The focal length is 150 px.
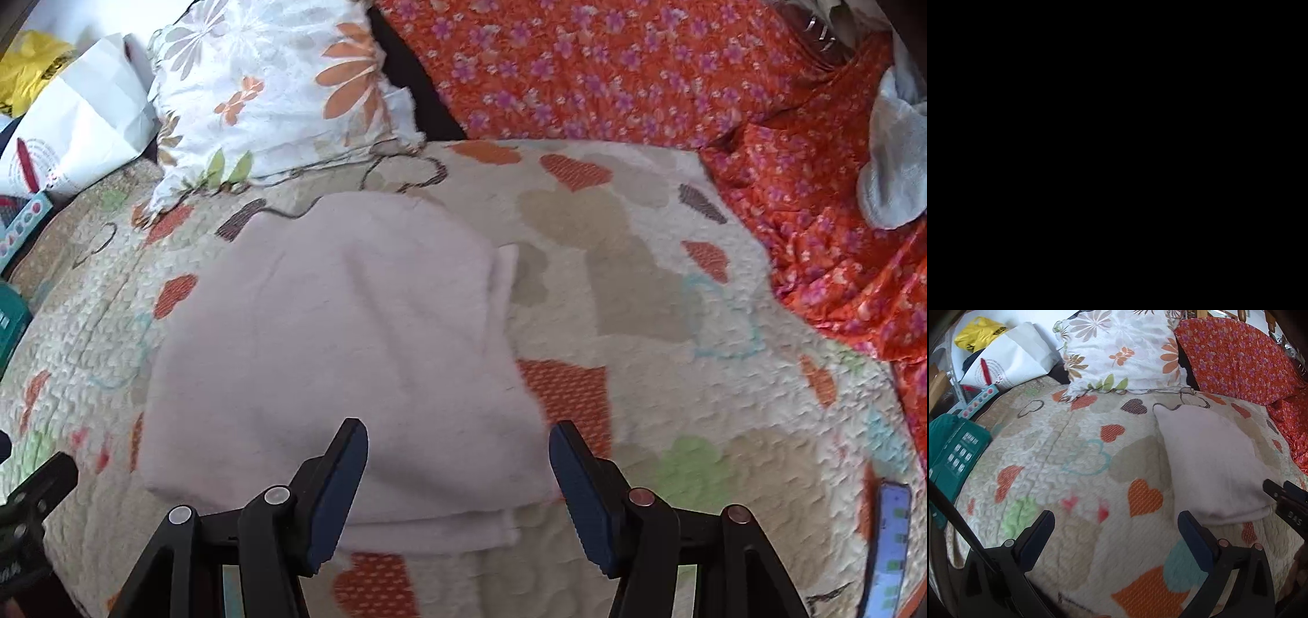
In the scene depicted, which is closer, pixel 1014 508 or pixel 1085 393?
pixel 1014 508

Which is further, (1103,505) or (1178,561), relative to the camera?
(1103,505)

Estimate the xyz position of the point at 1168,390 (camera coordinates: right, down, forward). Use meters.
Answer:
(0.169, -0.257, 0.406)

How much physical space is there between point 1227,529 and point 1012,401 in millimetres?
758

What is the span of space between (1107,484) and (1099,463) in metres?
0.049

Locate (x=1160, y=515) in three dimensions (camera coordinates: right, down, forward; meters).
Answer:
(0.061, 0.065, 0.188)

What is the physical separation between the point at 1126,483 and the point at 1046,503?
0.133 meters

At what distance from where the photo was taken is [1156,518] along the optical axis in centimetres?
18.6

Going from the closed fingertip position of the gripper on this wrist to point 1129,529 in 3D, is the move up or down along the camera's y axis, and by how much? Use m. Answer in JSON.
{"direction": "down", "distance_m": 0.046}

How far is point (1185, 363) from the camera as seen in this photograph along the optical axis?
1.288ft

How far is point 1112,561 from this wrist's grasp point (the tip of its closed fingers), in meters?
0.084

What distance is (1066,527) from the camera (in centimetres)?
18.4

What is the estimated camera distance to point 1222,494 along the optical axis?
155 mm

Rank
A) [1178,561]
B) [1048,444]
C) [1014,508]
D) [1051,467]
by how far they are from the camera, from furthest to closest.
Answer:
[1048,444]
[1051,467]
[1014,508]
[1178,561]

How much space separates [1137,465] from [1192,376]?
18.75 inches

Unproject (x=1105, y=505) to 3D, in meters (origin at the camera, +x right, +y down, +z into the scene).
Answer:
(-0.016, 0.053, 0.205)

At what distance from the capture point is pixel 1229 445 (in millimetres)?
183

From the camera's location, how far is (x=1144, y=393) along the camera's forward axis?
15.87 inches

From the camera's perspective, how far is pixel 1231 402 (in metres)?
0.376

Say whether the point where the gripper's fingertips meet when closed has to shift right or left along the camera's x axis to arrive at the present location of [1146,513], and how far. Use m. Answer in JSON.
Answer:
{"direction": "right", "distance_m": 0.041}

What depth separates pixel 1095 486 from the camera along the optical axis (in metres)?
0.228

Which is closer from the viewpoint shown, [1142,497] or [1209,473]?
[1209,473]

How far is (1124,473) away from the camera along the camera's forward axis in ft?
0.794

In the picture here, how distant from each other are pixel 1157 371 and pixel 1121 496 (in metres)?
0.397

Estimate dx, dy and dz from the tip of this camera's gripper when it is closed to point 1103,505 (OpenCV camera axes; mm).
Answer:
(-19, 18, 75)

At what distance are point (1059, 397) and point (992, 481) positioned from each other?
35.8 centimetres

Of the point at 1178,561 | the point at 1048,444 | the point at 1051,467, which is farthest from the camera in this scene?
the point at 1048,444
